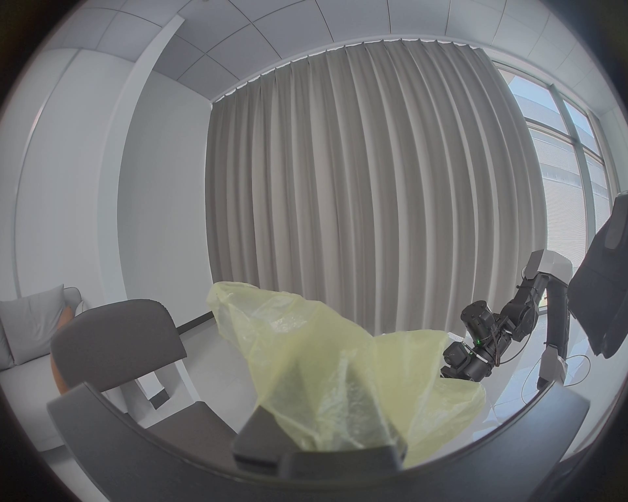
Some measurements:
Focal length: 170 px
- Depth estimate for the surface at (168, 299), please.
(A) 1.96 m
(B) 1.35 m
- (B) 1.35 m
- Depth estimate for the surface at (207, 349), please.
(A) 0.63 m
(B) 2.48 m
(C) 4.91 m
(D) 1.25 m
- (D) 1.25 m
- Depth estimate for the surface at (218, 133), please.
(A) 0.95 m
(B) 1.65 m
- (B) 1.65 m
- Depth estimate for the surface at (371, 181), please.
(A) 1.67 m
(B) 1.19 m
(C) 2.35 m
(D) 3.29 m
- (B) 1.19 m
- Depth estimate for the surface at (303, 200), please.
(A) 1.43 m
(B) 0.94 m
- (A) 1.43 m
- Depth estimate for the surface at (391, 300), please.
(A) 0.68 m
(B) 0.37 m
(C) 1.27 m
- (C) 1.27 m
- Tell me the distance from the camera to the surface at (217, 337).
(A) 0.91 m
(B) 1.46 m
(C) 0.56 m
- (B) 1.46 m
